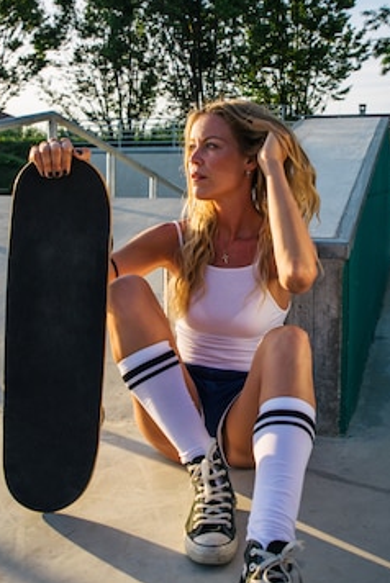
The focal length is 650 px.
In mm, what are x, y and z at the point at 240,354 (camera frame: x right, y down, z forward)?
(140, 193, 2025)

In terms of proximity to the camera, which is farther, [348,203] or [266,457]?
[348,203]

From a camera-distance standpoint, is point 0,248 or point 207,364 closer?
point 207,364

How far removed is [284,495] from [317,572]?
0.30m

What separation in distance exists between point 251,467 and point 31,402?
76 cm

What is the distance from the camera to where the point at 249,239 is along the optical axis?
209 cm

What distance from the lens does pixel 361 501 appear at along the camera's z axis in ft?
6.63

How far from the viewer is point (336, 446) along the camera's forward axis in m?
2.43

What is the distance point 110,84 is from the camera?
23560 millimetres

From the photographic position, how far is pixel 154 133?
2278cm

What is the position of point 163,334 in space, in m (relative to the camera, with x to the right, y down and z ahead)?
(-0.09, 0.13, 1.93)

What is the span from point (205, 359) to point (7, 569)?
30.9 inches

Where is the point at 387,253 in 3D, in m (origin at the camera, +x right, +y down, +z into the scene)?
(1.71, -0.34, 5.72)

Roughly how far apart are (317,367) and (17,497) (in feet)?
3.81

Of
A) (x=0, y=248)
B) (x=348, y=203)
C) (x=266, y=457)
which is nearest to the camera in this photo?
(x=266, y=457)

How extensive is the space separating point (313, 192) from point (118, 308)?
2.52 ft

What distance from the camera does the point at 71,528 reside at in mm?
1892

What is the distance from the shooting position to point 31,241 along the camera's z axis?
195cm

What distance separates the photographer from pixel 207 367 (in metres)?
2.05

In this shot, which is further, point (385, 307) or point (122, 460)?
point (385, 307)

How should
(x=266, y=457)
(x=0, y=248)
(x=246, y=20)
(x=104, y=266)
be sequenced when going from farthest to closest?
(x=246, y=20) > (x=0, y=248) > (x=104, y=266) > (x=266, y=457)

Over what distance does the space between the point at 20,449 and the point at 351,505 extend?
1.00 metres

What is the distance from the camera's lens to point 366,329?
334cm
